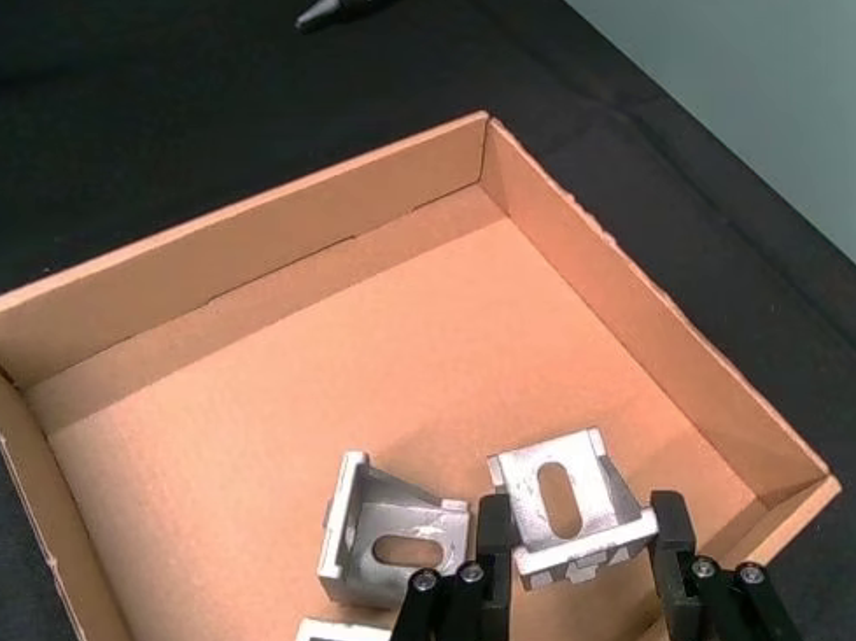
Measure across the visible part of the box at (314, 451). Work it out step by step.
Actual span ≈ 20.6 cm
Edge pixels: (44, 553), (680, 314)
Span in pixels = √((680 - 44)² + (553 - 314)²) = 679 px
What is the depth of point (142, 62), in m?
0.334
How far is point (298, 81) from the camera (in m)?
0.346
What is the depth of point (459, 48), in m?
0.382
